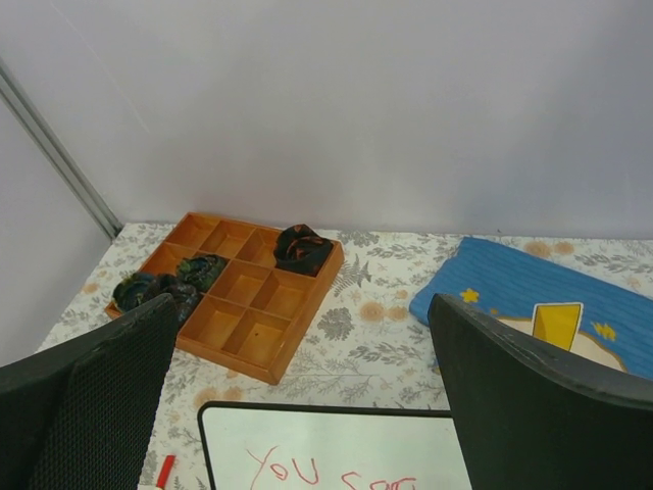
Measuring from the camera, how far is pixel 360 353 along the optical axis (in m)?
0.663

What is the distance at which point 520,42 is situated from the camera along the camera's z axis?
21.31 inches

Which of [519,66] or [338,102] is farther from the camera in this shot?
[338,102]

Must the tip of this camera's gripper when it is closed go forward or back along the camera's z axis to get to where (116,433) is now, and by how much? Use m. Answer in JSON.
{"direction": "back", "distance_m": 0.049}

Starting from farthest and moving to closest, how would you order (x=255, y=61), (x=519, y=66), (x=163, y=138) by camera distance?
(x=163, y=138) → (x=255, y=61) → (x=519, y=66)

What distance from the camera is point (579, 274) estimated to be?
2.210 feet

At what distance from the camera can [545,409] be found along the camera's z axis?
8.0 centimetres

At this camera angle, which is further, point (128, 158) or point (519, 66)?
point (128, 158)

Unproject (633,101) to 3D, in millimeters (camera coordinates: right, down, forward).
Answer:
(382, -179, 565)

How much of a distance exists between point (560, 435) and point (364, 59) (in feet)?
1.945

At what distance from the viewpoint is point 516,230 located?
2.491 feet

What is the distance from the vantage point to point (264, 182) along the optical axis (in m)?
0.805

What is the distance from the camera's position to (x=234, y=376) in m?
0.672

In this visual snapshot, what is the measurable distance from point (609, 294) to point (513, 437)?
660 millimetres

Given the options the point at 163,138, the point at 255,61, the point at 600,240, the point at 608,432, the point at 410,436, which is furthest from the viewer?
the point at 163,138

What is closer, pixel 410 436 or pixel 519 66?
pixel 410 436

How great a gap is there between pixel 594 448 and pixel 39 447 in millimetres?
88

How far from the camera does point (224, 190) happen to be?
0.843 meters

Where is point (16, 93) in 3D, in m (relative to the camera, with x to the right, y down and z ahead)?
(-0.553, -0.271, 0.759)

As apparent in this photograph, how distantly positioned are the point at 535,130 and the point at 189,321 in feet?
1.925

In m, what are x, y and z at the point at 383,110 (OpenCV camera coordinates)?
(0.081, -0.195, 0.648)

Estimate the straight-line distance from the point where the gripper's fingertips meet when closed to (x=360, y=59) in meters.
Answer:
0.527

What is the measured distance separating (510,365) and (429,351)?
57.7cm

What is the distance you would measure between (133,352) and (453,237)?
733 mm

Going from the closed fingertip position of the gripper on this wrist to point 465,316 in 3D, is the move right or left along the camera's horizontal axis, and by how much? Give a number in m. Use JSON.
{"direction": "right", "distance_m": 0.045}

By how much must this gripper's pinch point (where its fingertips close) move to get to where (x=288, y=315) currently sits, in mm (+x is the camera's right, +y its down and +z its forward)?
(-56, 96, 573)

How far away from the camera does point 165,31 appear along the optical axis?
626mm
